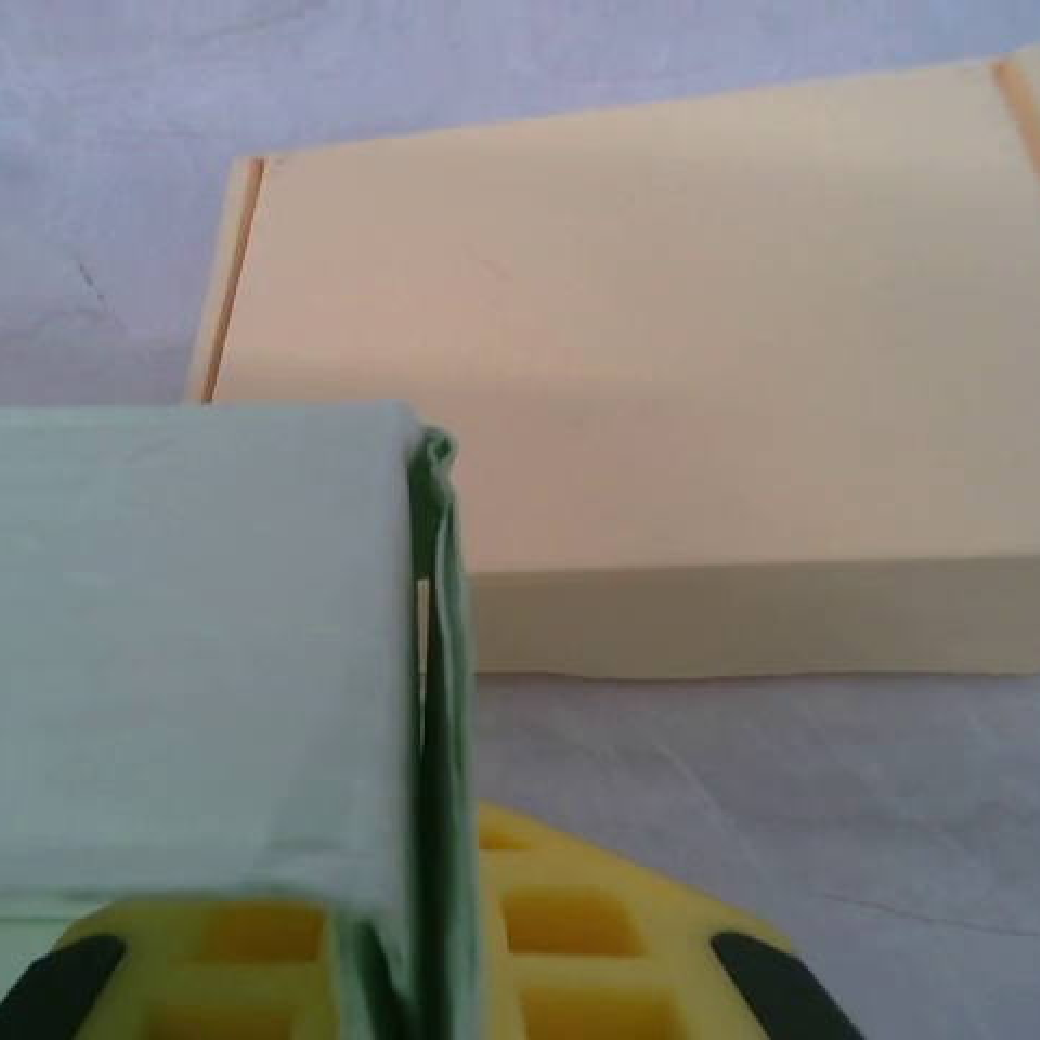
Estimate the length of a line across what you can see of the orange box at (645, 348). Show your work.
True span ≈ 10.8 cm
Edges: (641, 107), (651, 679)
Span in the image = √((651 − 641)² + (679 − 107)²) = 572 px
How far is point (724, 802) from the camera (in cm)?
14.2
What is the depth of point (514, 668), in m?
0.152
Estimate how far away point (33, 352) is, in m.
0.228
